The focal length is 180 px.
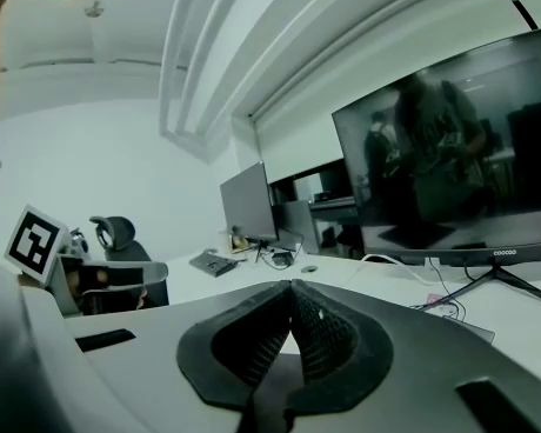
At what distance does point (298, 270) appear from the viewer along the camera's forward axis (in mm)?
670

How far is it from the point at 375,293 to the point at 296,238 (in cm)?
45.7

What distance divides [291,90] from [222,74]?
0.518 meters

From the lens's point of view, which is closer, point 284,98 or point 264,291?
point 264,291

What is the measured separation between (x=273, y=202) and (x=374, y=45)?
4.064 ft

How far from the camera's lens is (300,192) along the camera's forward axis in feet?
4.456

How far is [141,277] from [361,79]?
0.989 m

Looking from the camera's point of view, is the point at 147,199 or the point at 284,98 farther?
the point at 147,199

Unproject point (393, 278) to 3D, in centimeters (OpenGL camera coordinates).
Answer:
(33.5, -18.1, -41.9)

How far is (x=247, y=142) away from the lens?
1358 millimetres

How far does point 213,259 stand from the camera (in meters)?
0.976

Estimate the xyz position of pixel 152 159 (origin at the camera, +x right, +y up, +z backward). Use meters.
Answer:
(-1.259, 0.568, -1.645)

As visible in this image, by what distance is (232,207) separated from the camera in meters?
1.110

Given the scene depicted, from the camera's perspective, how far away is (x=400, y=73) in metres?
0.464

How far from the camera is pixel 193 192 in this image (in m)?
1.859

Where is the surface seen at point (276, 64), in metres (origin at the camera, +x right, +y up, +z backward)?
(0.019, 0.846, -0.780)

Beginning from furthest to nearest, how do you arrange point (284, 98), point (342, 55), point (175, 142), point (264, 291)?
point (175, 142)
point (284, 98)
point (342, 55)
point (264, 291)

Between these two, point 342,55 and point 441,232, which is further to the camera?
point 342,55

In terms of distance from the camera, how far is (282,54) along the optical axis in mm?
707

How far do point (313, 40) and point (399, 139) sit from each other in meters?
0.801

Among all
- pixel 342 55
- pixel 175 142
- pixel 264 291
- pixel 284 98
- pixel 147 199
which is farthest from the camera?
pixel 175 142

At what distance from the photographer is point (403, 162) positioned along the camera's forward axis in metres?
0.276

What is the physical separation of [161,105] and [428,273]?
6.365 ft
